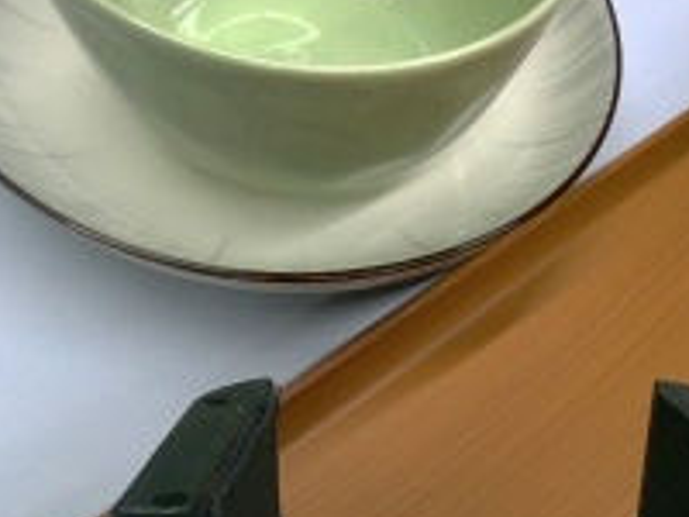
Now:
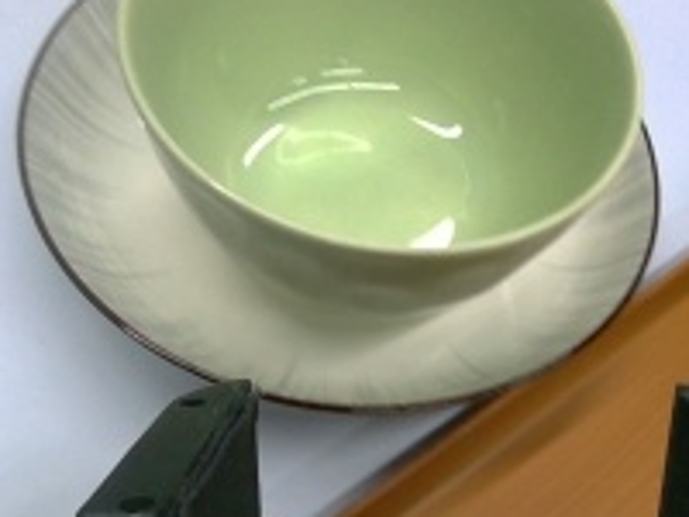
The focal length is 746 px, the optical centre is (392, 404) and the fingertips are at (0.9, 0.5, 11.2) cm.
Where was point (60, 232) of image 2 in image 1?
out of view
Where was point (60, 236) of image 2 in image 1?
out of view
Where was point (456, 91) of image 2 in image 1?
out of view
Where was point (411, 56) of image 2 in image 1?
out of view
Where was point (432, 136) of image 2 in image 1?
out of view
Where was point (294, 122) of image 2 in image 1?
out of view
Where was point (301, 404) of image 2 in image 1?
[231, 276]
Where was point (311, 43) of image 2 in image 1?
out of view
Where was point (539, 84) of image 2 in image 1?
out of view
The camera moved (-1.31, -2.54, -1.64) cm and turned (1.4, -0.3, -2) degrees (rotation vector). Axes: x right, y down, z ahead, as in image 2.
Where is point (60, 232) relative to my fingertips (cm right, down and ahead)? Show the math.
Same point in image 1: out of view, so can't triangulate
Depth ≈ 18.8 cm
Right of the camera = (x − centre x) × depth / focal length = (60 − 392) × 18.8 / 746 = -8.4 cm
Down from the camera = (y − centre y) × depth / focal length = (232 − 404) × 18.8 / 746 = -4.3 cm
Offset = (right, down, depth) − fingertips = (-8.4, -4.3, 18.8) − (0.9, 0.5, 11.2) = (-9.3, -4.8, 7.6) cm
Would the fingertips close on that exact spot? no
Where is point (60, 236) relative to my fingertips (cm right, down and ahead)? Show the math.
Same point in image 1: out of view, so can't triangulate
Depth ≈ 18.7 cm
Right of the camera = (x − centre x) × depth / focal length = (60 − 392) × 18.7 / 746 = -8.3 cm
Down from the camera = (y − centre y) × depth / focal length = (236 − 404) × 18.7 / 746 = -4.2 cm
Offset = (right, down, depth) − fingertips = (-8.3, -4.2, 18.7) − (0.9, 0.5, 11.2) = (-9.2, -4.7, 7.5) cm
Would the fingertips close on that exact spot? no
